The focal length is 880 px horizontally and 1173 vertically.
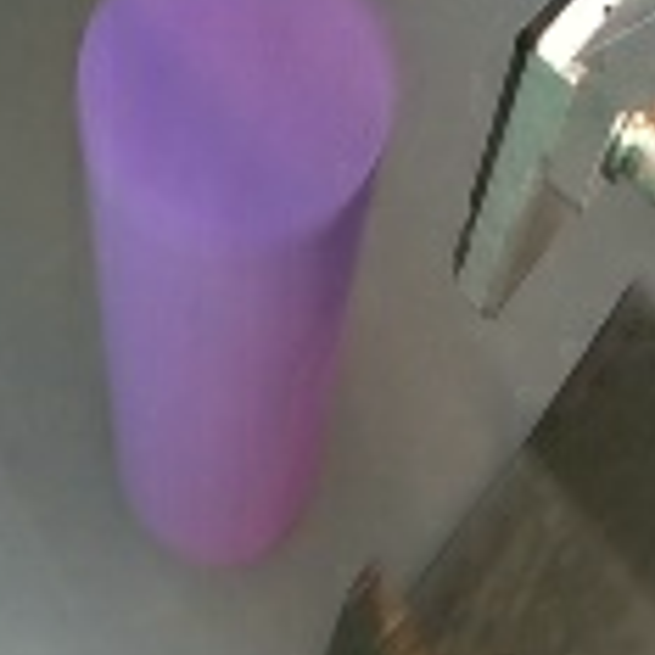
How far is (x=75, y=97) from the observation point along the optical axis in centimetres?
25.7

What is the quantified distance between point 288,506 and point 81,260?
8.1 cm

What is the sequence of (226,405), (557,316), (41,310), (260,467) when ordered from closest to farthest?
(226,405) → (260,467) → (41,310) → (557,316)

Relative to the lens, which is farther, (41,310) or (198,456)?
(41,310)

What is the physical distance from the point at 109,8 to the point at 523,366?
0.143m

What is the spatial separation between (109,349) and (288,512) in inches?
2.28

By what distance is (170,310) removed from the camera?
0.138m

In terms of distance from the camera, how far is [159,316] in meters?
0.141

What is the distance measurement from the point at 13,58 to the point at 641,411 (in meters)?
0.192

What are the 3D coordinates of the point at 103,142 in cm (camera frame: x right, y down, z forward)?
(-3.4, -2.1, 12.8)

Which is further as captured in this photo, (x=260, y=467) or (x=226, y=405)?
(x=260, y=467)

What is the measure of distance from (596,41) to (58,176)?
0.572 ft

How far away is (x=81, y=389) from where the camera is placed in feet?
0.726

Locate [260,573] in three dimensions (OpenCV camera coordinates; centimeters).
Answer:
(-1.6, 4.3, 21.0)

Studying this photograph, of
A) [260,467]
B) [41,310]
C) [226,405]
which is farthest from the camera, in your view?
[41,310]

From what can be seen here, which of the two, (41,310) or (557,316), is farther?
(557,316)

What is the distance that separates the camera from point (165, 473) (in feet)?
0.589

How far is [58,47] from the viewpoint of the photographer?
10.42 inches

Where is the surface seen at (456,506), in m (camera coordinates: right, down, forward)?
(0.031, 0.032, 0.224)

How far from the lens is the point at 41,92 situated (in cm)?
25.7

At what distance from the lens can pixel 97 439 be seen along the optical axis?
0.217 metres

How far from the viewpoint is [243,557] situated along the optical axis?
0.207 metres
